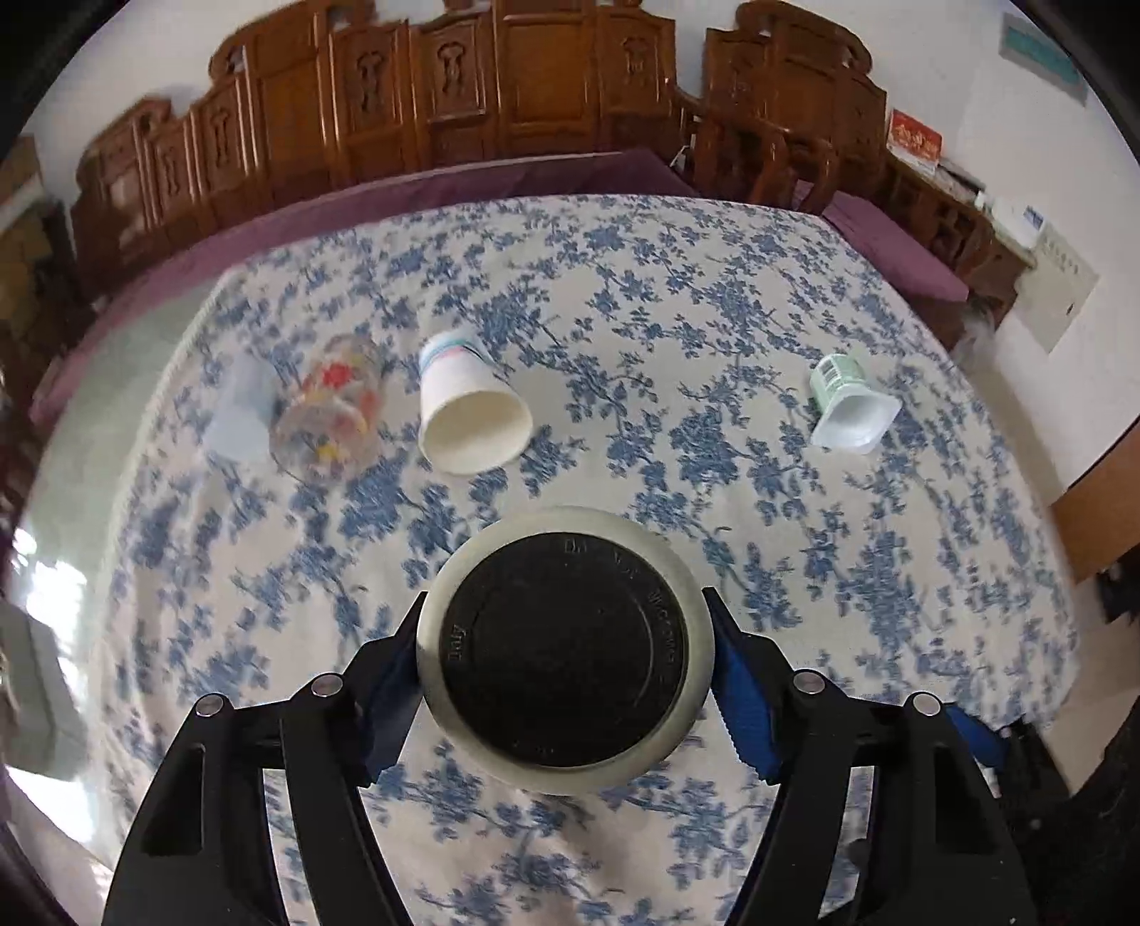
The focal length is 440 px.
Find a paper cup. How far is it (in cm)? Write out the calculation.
Pixel: (467, 410)
Edges: (419, 441), (498, 378)
Size in pixels = √((498 − 419)² + (441 − 378)²) = 101 px
True size ≈ 6.1 cm
Distance from the camera = focal length × true size ÷ size in pixels = 440 × 6.1 ÷ 101 = 26.6 cm
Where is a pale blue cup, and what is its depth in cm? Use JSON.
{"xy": [243, 410], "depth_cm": 26.8}
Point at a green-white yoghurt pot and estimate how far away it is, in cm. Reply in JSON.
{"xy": [852, 403], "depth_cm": 27.9}
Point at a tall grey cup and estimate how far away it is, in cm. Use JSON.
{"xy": [567, 649], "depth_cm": 8.9}
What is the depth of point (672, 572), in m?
0.10
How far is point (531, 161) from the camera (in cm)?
89.5
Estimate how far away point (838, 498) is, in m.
0.29
